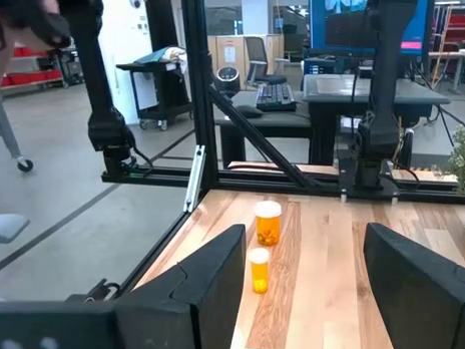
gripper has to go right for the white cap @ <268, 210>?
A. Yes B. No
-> B. No
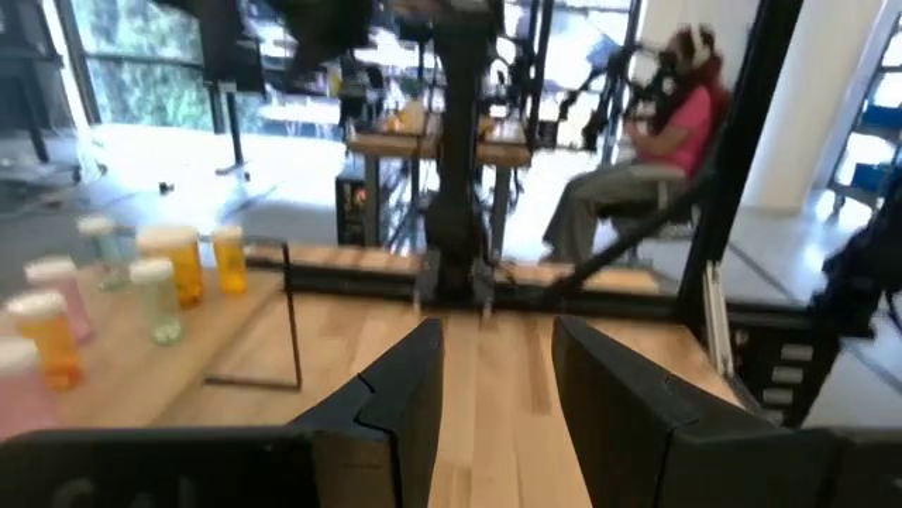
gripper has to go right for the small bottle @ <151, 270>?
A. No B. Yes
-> A. No
